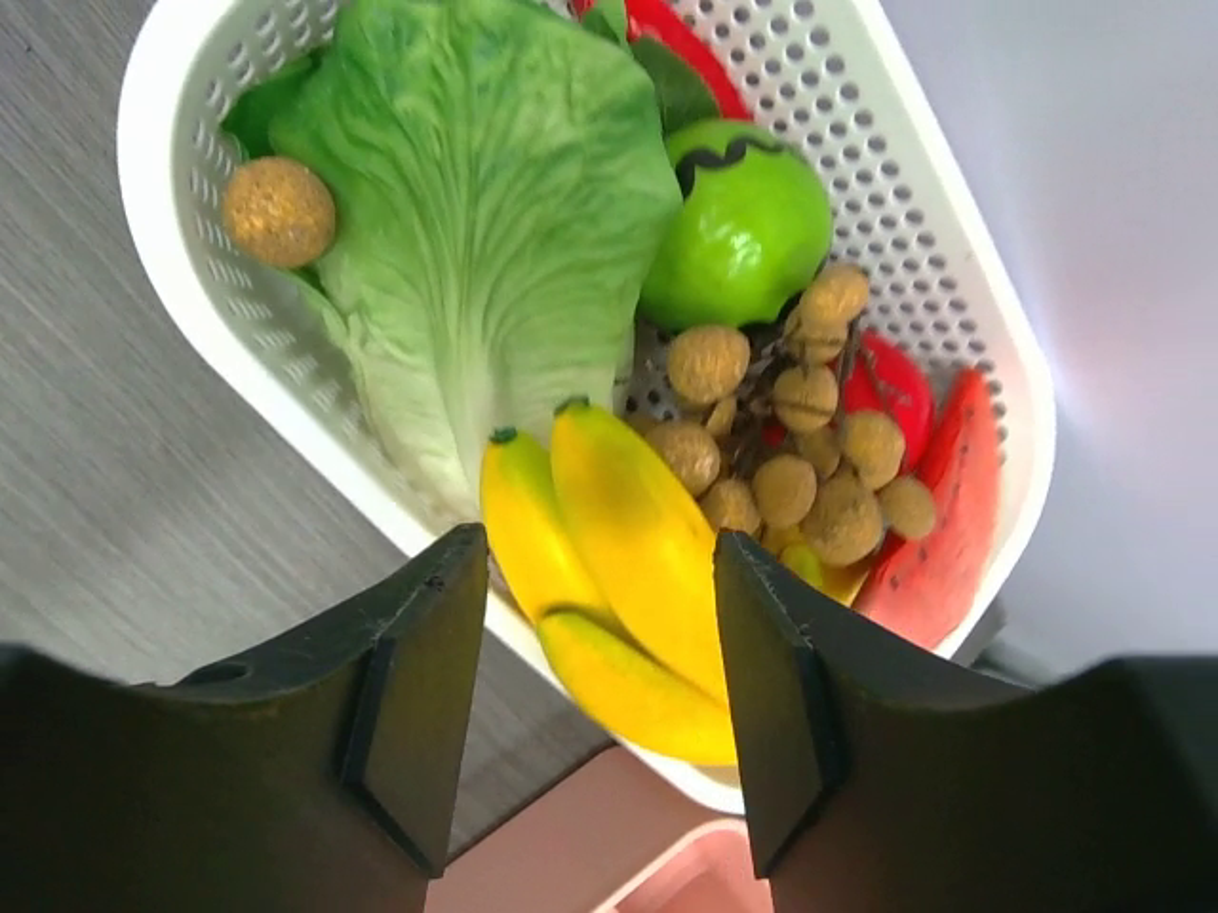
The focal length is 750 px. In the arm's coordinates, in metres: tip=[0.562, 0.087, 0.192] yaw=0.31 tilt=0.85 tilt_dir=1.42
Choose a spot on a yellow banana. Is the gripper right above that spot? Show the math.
Yellow banana: at (535, 552)
Going straight down, the gripper lands at: (493, 489)
Offset right in the picture ≈ 0.010 m
Offset up in the picture ≈ -0.018 m
Picture right, in the arm's axes = (cos(yaw), sin(yaw)) = (cos(0.31), sin(0.31)) = (0.952, 0.305)
Picture up, in the arm's axes = (-sin(yaw), cos(yaw)) = (-0.305, 0.952)
Move = offset right × picture right + offset up × picture up = 0.010 × (0.952, 0.305) + (-0.018) × (-0.305, 0.952) = (0.015, -0.014) m
New position = tip + move = (0.562, 0.087) + (0.015, -0.014) = (0.577, 0.073) m
Distance to move = √(0.015² + (-0.014)²) = 0.021 m
Lined up (within 0.02 m)? 0.021 ≥ 0.02, so no
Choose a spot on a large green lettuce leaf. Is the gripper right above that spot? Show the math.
Large green lettuce leaf: at (480, 134)
Going straight down, the gripper lands at: (493, 489)
Offset right in the picture ≈ -0.002 m
Offset up in the picture ≈ 0.095 m
Picture right, in the arm's axes = (cos(yaw), sin(yaw)) = (cos(0.31), sin(0.31)) = (0.952, 0.305)
Picture up, in the arm's axes = (-sin(yaw), cos(yaw)) = (-0.305, 0.952)
Move = offset right × picture right + offset up × picture up = -0.002 × (0.952, 0.305) + 0.095 × (-0.305, 0.952) = (-0.031, 0.090) m
New position = tip + move = (0.562, 0.087) + (-0.031, 0.090) = (0.531, 0.177) m
Distance to move = √((-0.031)² + 0.090²) = 0.095 m
Lined up (within 0.02 m)? 0.095 ≥ 0.02, so no
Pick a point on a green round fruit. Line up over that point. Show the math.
Green round fruit: at (750, 236)
Going straight down, the gripper lands at: (493, 489)
Offset right in the picture ≈ 0.093 m
Offset up in the picture ≈ 0.076 m
Picture right, in the arm's axes = (cos(yaw), sin(yaw)) = (cos(0.31), sin(0.31)) = (0.952, 0.305)
Picture up, in the arm's axes = (-sin(yaw), cos(yaw)) = (-0.305, 0.952)
Move = offset right × picture right + offset up × picture up = 0.093 × (0.952, 0.305) + 0.076 × (-0.305, 0.952) = (0.065, 0.101) m
New position = tip + move = (0.562, 0.087) + (0.065, 0.101) = (0.627, 0.188) m
Distance to move = √(0.065² + 0.101²) = 0.120 m
Lined up before the move (within 0.02 m)? 0.120 ≥ 0.02, so no
